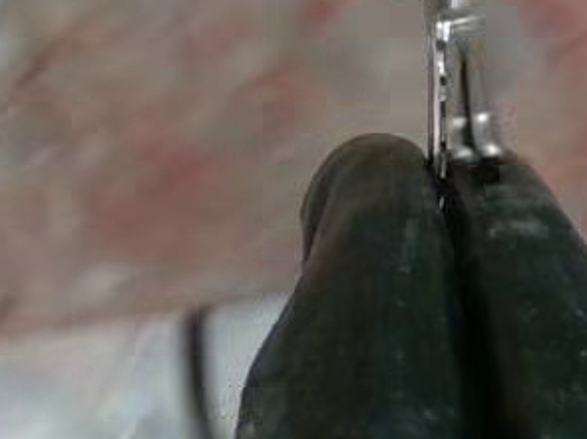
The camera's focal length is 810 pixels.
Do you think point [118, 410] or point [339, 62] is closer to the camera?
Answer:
Point [339, 62] is closer to the camera.
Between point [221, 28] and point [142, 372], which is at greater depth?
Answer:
Point [142, 372] sits farther back.
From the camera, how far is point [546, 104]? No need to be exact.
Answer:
It's about 36 centimetres away.
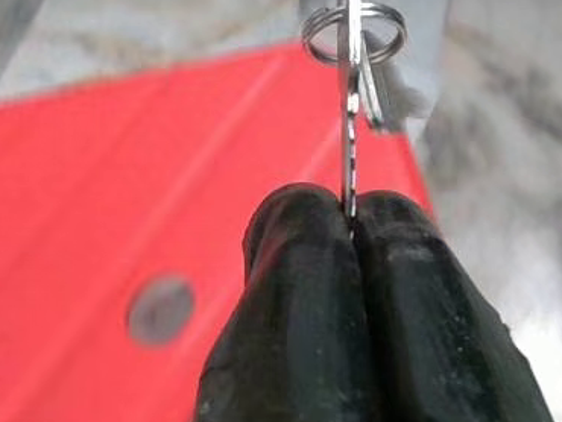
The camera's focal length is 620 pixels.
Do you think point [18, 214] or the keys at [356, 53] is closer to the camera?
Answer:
The keys at [356, 53] is closer to the camera.
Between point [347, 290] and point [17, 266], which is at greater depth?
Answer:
Point [17, 266] sits farther back.
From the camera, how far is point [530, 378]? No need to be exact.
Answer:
It's about 6 centimetres away.
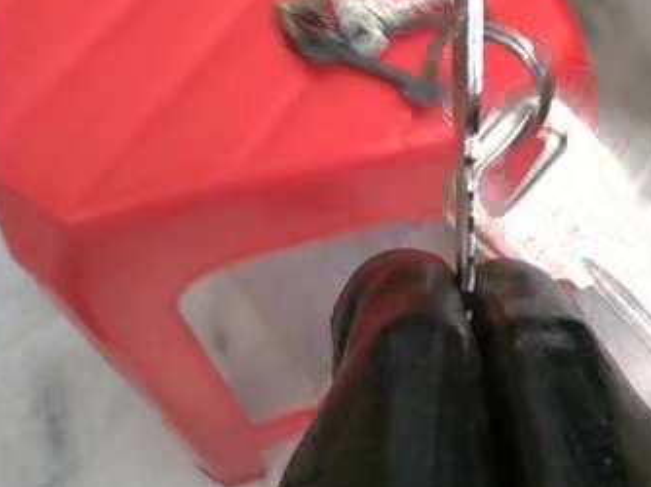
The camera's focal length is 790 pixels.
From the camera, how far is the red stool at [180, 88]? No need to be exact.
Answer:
It's about 33 centimetres away.
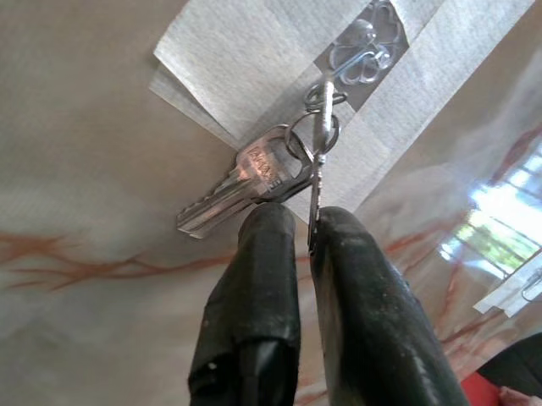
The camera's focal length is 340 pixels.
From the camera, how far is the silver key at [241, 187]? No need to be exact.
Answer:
It's about 11 centimetres away.
